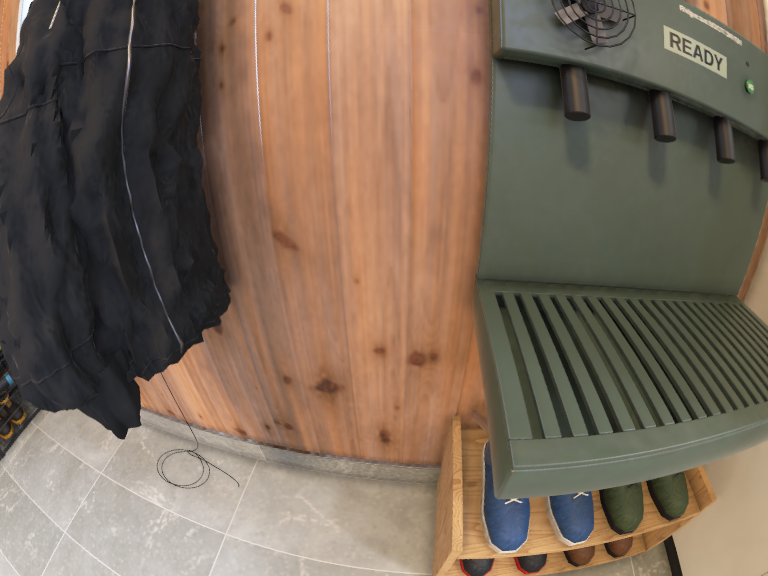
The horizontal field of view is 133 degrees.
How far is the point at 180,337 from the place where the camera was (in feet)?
1.35

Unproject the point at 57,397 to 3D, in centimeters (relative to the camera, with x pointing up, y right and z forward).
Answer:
(-13.2, -39.2, 24.3)

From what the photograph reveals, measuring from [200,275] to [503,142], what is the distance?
0.50 metres

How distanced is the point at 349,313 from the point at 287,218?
0.688 feet

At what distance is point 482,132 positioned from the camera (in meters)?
0.43

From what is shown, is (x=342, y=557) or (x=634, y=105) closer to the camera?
(x=634, y=105)

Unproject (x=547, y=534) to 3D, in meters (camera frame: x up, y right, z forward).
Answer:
(-0.493, 0.327, 0.476)

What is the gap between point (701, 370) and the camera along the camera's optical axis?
0.959 ft

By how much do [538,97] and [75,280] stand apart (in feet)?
2.08

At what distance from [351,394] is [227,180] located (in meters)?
0.52

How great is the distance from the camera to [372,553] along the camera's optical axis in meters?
0.70

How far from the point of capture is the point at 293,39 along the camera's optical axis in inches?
15.38

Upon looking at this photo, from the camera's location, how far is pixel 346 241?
549 millimetres

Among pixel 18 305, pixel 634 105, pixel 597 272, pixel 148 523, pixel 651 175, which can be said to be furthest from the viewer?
pixel 148 523

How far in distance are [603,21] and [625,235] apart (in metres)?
0.34

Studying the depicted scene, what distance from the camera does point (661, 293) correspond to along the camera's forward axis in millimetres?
470

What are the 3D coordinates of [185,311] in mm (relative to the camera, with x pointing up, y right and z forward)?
(-35, -296, 433)

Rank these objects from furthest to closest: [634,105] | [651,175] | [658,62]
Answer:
1. [651,175]
2. [634,105]
3. [658,62]

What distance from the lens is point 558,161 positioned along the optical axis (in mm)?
408

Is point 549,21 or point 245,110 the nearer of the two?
point 549,21

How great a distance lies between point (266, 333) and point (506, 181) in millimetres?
550

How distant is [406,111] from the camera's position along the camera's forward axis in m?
0.43

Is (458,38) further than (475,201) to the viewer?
No
